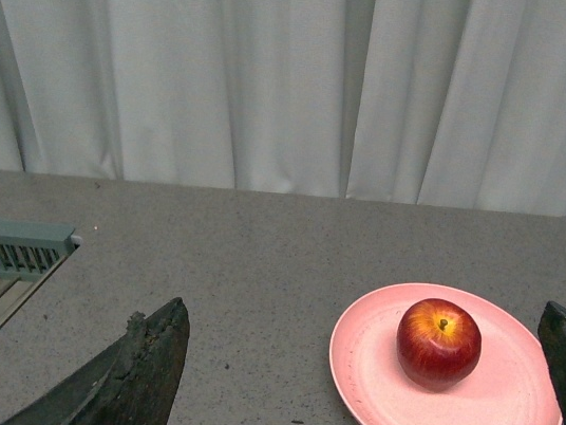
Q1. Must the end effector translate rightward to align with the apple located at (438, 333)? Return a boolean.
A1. True

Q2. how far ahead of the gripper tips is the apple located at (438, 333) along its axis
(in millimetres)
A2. 210

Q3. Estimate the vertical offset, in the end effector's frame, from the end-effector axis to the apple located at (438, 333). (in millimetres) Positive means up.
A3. -202

